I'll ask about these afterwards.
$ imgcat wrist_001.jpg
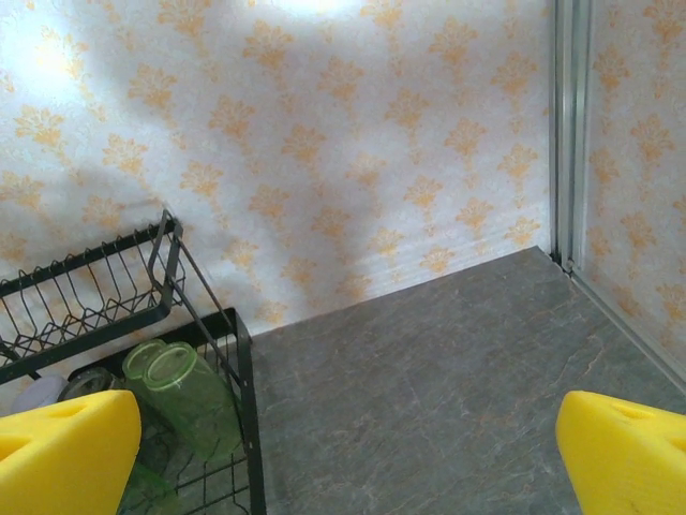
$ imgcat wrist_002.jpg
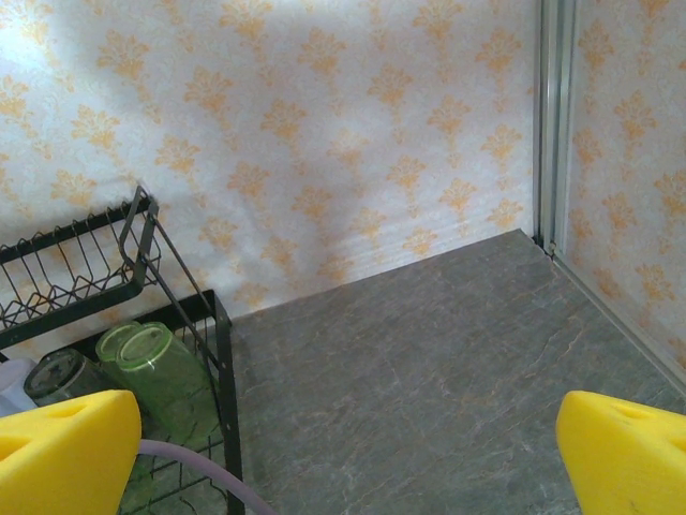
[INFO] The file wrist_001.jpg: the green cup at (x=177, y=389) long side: 15.2 cm
